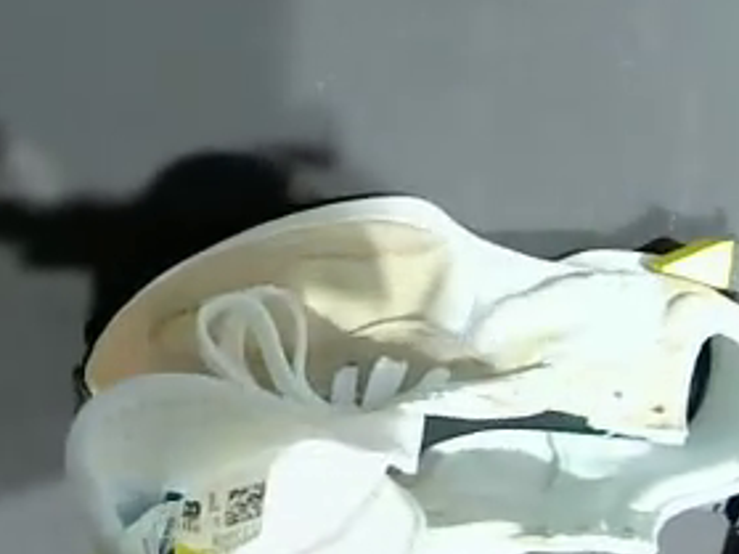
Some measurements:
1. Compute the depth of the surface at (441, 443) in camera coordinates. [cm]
24.5
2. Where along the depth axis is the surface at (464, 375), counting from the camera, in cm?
21.7
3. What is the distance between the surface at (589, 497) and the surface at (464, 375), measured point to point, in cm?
11.7
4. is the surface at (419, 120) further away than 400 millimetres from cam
no
